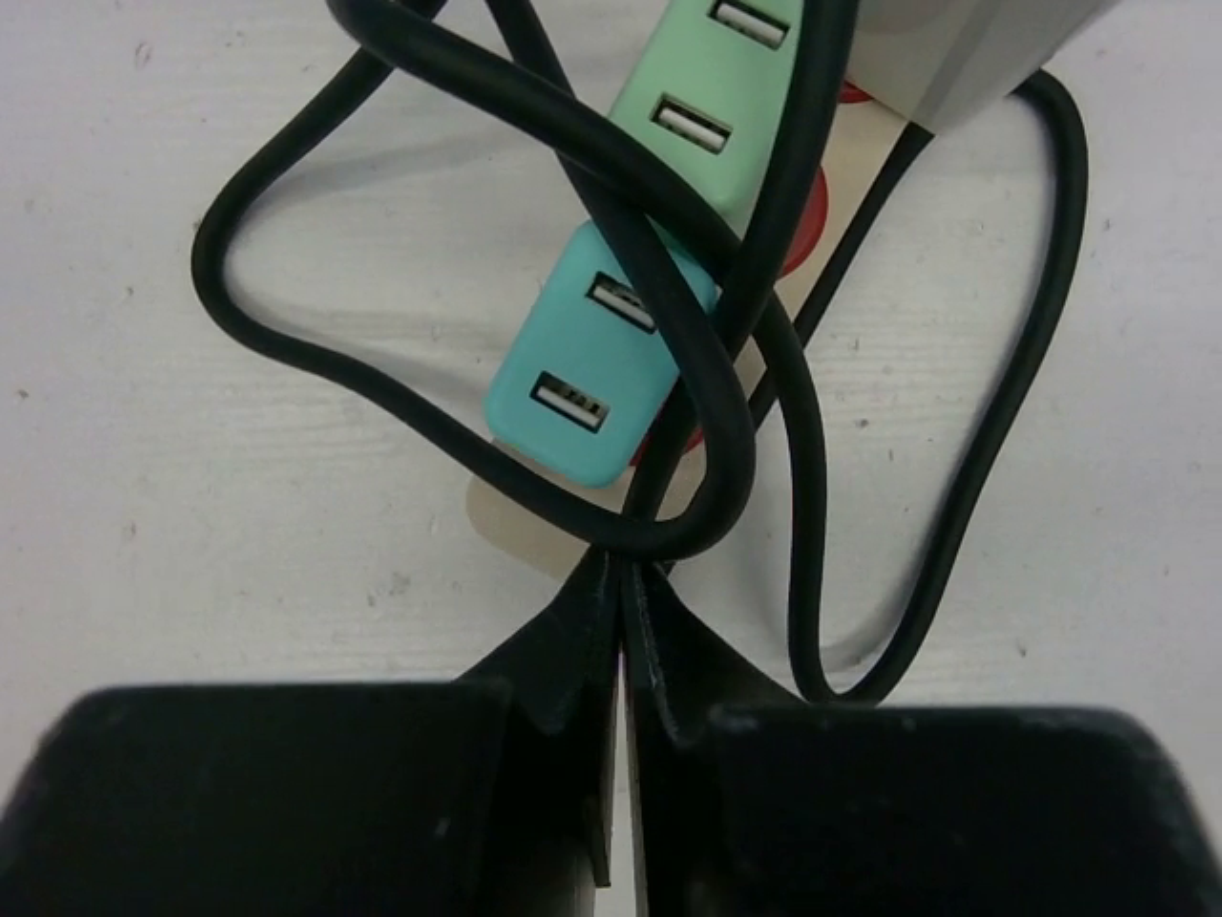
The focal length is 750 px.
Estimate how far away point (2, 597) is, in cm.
20.2
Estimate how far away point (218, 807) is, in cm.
3.1
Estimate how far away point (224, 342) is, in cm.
19.5
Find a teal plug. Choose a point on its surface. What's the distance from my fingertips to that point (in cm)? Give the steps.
Where the fingertips would meet: at (619, 561), depth ≈ 14.9 cm
Teal plug: at (587, 373), depth ≈ 12.0 cm
Ahead = object depth - fingertip depth = 12.0 - 14.9 = -2.9 cm
Right of the fingertips ≈ -0.5 cm
Down from the fingertips ≈ -3.3 cm
Straight-line distance = sqrt(ahead^2 + right^2 + down^2) = sqrt((-2.9)^2 + (-0.5)^2 + (-3.3)^2) = 4.4 cm
